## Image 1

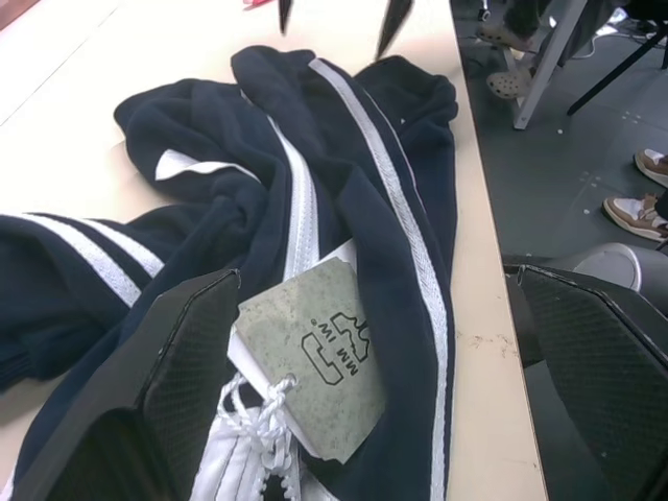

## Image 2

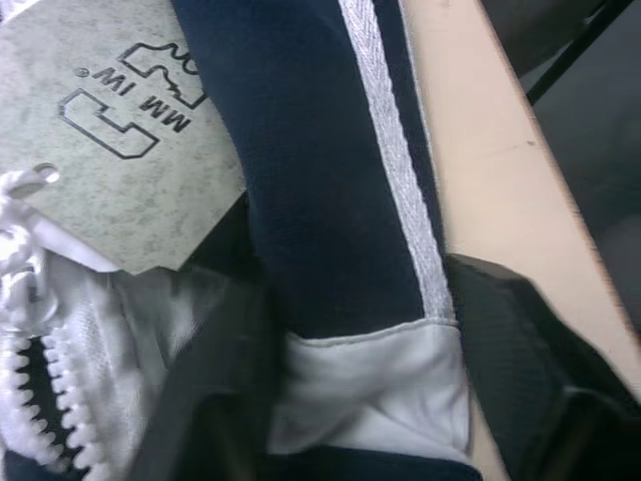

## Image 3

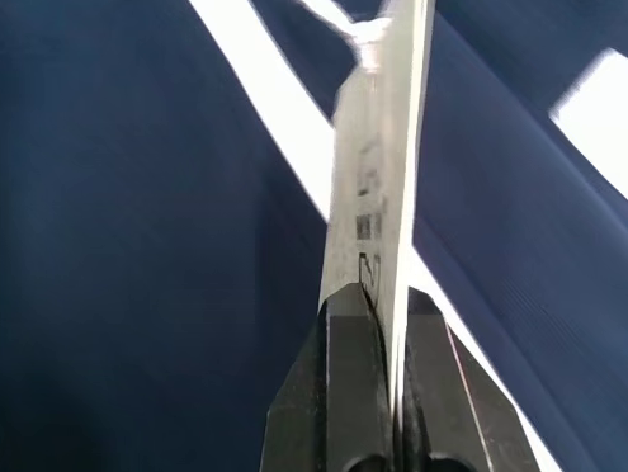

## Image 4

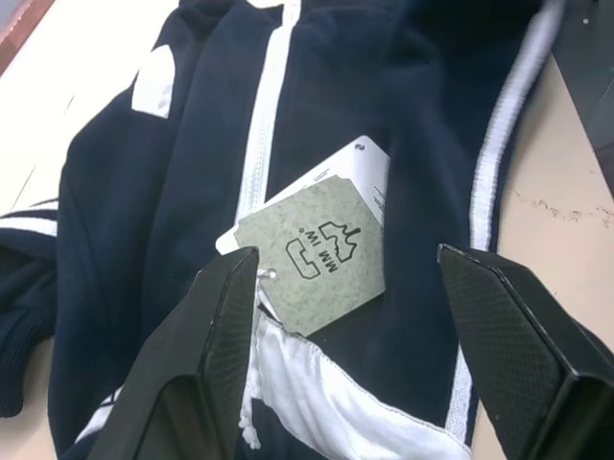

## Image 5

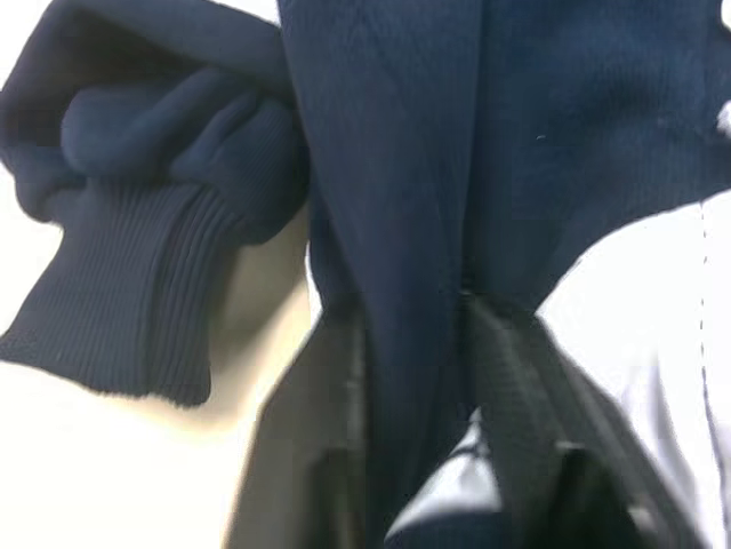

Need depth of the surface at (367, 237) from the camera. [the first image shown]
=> 0.205 m
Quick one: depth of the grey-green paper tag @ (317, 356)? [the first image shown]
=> 0.175 m
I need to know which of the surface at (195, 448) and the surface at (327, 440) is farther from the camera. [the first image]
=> The surface at (327, 440)
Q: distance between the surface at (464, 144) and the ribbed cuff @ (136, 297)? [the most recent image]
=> 0.082 m
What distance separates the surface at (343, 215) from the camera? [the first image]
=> 0.219 m
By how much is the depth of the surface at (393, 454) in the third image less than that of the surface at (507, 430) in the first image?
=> 0.135 m
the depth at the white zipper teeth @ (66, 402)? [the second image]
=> 0.071 m
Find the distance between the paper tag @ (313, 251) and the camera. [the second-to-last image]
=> 0.173 m
